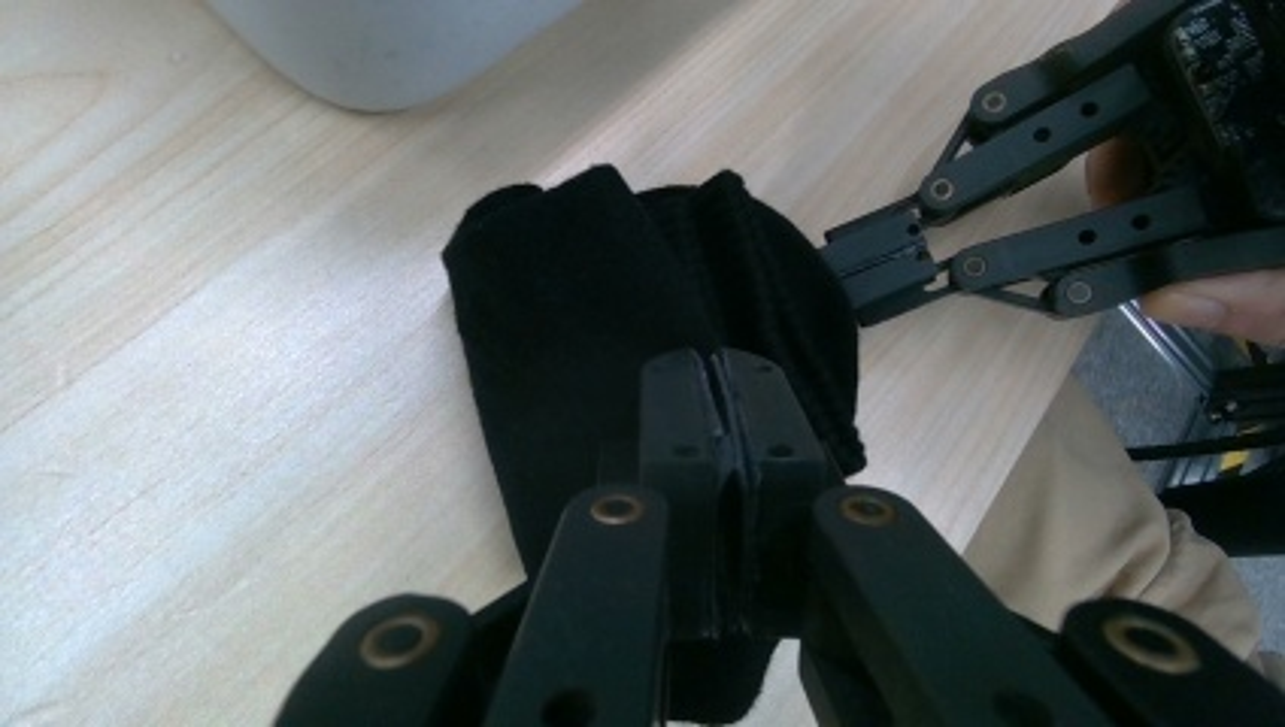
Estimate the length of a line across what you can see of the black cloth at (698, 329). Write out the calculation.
True size ≈ 8.4 cm
Opposite edges: (475, 394), (839, 288)
Size in pixels = √((839 − 475)² + (394 − 288)²) = 379 px
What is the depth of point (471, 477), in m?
0.153
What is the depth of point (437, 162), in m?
0.162
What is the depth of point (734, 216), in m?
0.148
